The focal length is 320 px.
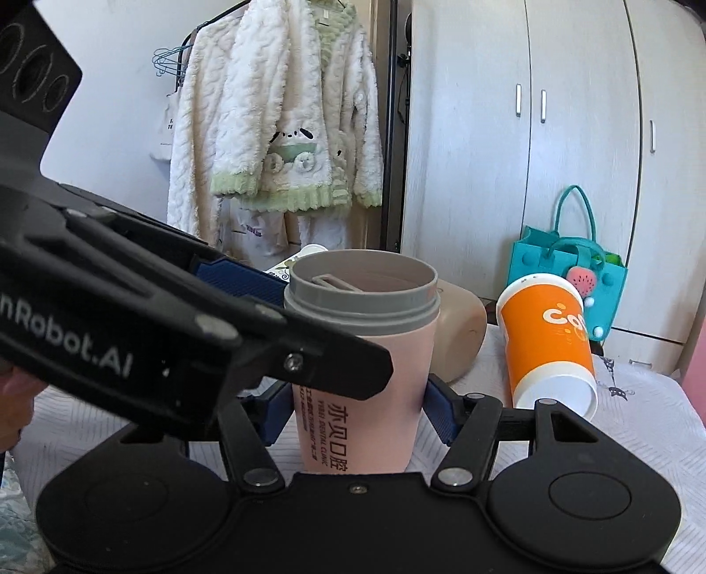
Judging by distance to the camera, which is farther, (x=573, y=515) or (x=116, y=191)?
(x=116, y=191)

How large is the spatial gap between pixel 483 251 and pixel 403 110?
0.637 m

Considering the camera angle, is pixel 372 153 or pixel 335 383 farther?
pixel 372 153

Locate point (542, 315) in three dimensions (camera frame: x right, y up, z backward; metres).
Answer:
(0.141, -0.005, -0.222)

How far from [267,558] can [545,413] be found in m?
0.076

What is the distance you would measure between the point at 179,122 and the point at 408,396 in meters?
0.943

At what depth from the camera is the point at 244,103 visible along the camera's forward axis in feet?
1.807

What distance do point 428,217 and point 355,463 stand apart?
2.928 ft

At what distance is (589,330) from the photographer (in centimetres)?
65.2

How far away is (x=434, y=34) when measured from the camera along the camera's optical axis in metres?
0.697

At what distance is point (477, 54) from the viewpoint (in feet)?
2.225

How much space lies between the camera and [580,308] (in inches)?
9.31

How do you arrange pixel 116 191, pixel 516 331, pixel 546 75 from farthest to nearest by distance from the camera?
1. pixel 116 191
2. pixel 546 75
3. pixel 516 331

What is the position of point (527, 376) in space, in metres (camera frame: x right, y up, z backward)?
(0.109, -0.044, -0.187)

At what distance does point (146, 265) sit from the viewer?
0.163ft

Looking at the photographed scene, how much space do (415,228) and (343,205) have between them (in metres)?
0.252

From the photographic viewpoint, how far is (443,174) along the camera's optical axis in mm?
860

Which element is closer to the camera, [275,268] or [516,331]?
[516,331]

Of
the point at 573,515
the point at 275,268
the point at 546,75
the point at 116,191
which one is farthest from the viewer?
the point at 116,191

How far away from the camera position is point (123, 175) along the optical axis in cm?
100.0

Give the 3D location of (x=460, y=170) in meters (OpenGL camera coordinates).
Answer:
(0.293, 0.387, -0.836)

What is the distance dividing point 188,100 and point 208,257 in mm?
873

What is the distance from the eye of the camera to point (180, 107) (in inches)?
27.15
